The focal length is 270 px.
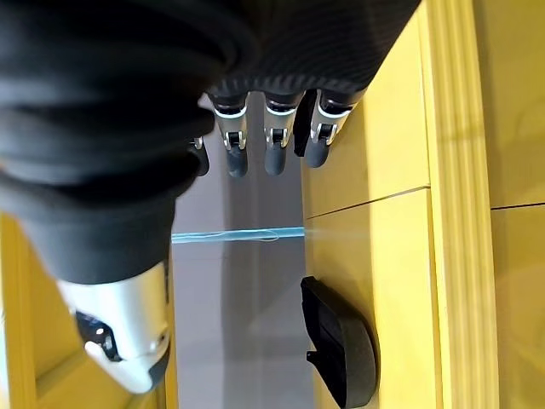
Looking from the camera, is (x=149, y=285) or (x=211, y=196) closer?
(x=149, y=285)

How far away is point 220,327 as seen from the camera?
78.6 centimetres

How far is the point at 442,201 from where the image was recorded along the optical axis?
0.177 metres

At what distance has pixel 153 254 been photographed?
6.5cm

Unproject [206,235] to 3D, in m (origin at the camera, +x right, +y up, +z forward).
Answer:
(-0.157, -0.054, 0.791)

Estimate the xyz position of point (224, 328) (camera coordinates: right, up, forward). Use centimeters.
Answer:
(-10.3, -32.4, 78.6)

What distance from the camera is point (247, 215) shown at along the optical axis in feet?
2.586

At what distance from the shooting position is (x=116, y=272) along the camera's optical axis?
61mm

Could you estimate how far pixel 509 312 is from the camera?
19.1 centimetres

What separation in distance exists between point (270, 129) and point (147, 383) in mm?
140

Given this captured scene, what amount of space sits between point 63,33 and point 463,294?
0.228 metres

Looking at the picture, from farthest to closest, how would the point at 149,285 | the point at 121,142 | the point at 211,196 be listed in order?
1. the point at 211,196
2. the point at 149,285
3. the point at 121,142

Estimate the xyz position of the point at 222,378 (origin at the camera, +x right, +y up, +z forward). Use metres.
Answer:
(-0.107, -0.468, 0.783)

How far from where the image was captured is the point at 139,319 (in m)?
0.072

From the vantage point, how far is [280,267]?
78.5 centimetres

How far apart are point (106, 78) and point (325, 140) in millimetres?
122

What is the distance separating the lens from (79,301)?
0.219ft

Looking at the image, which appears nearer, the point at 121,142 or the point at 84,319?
the point at 121,142

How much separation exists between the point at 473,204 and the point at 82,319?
21.9 cm

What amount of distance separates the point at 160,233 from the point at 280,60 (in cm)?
5.1

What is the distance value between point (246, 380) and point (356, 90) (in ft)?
2.846

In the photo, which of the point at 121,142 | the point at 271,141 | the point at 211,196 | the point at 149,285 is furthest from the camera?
the point at 211,196

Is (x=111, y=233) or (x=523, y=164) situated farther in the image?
(x=523, y=164)
